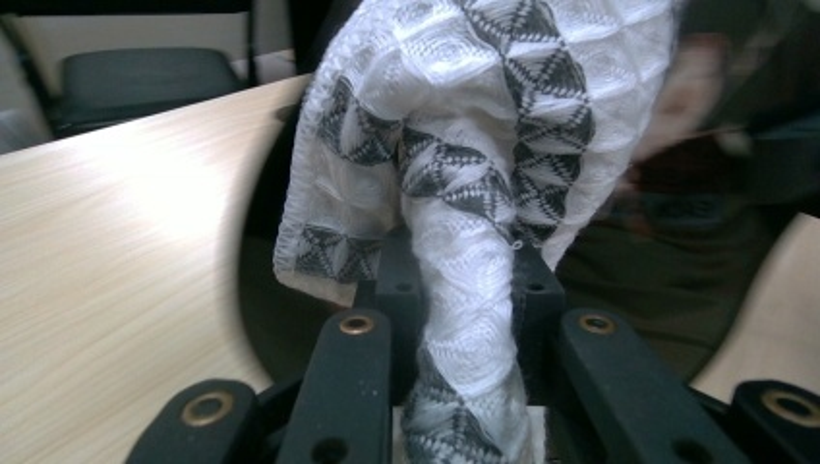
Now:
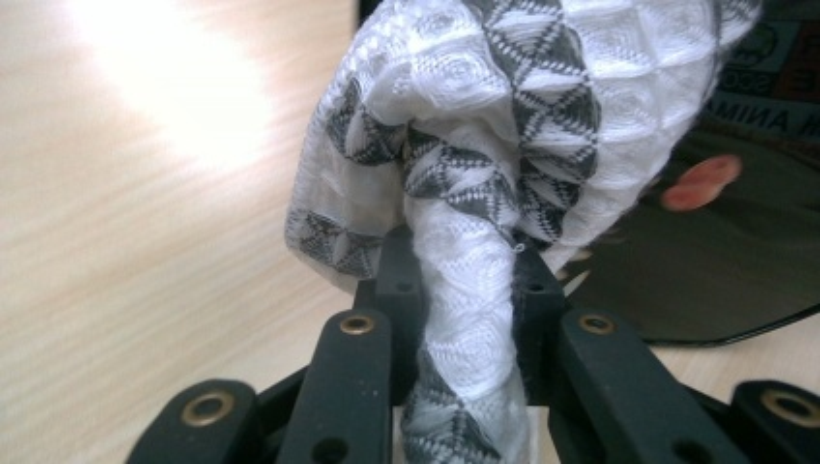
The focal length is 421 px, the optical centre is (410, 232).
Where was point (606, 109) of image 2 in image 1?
moved
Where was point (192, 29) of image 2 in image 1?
[148, 181]
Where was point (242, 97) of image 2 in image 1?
[191, 244]
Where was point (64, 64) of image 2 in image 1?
[33, 229]
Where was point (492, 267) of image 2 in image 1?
moved
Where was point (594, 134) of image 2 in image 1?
moved
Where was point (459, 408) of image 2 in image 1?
moved
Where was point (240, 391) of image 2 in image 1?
on the gripper
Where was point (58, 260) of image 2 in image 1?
[22, 425]
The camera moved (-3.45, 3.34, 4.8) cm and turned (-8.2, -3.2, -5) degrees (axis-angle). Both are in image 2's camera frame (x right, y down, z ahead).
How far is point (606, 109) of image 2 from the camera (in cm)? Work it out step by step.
Match in image 1: it moved, so can't triangulate
Depth by eye ~ 6.8 cm
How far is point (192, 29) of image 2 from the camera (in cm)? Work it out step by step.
Match in image 1: (148, 181)
Lens distortion: small
Corrected for the turn = (148, 181) rotated by (8.2, 3.2, 5) degrees = (180, 99)
Shift in y = 99 - 29 = 70 px
Pixels from centre = 99 - 232 = -133 px
Depth = (focal length * move down - pixels from centre * move ahead) / shift = (421 * 3.34 - (-133) * 4.8) / 70 = (1406.14 - (-638.4)) / 70 = 2044.54 / 70 = 29.2 cm
